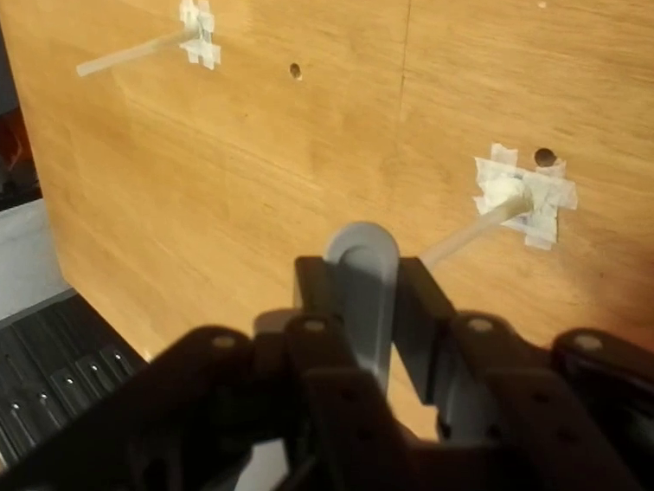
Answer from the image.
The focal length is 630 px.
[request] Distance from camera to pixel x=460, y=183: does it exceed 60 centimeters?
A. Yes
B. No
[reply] B
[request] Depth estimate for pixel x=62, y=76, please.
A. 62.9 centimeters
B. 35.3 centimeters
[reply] A
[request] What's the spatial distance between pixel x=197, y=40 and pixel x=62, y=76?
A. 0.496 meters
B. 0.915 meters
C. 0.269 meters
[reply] C
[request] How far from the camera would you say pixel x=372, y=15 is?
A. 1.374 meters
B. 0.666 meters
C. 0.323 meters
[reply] C
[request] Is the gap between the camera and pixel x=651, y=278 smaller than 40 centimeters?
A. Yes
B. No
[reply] A
